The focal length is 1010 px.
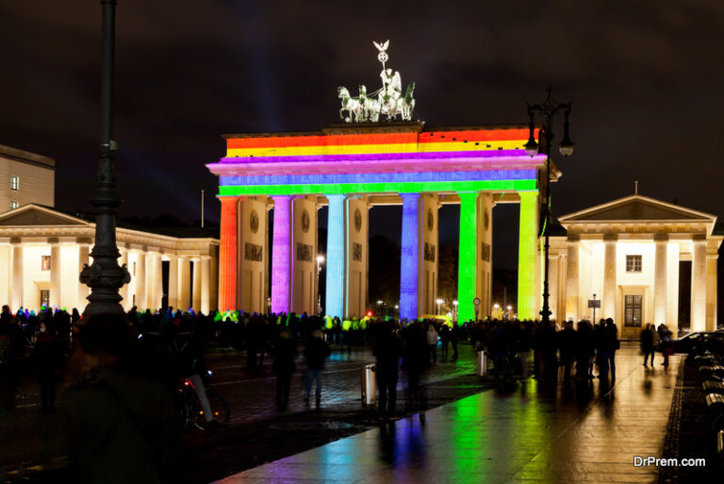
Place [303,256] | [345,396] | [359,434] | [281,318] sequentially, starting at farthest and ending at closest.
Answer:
1. [303,256]
2. [281,318]
3. [345,396]
4. [359,434]

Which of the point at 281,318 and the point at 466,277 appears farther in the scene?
the point at 466,277

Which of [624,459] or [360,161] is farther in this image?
[360,161]

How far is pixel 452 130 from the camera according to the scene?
2773 inches

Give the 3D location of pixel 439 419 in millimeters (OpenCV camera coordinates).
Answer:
(1368, 3117, 17688)

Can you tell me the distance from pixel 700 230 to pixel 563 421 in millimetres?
50018

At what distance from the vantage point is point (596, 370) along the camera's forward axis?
3416 cm

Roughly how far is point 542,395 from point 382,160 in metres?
48.6

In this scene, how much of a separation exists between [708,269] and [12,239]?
52514 mm

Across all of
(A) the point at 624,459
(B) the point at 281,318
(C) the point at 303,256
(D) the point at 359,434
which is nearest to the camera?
(A) the point at 624,459

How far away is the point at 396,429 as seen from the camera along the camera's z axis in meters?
16.4

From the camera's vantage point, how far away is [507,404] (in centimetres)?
2086

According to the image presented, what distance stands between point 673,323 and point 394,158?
21.8 meters

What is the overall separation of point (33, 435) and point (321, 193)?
190 feet

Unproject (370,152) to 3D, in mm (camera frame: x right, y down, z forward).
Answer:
(572, -6390, 71750)

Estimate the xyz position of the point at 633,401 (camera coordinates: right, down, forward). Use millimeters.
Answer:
(5815, 3406, 21500)

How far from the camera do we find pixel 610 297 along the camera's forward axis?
66250mm

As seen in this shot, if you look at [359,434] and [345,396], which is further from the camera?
[345,396]

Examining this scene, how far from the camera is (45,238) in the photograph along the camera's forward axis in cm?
7669

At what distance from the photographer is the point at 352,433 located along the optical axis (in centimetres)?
1647

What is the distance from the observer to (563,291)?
7862 centimetres

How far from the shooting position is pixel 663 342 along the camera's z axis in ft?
133

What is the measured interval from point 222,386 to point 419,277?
4699cm
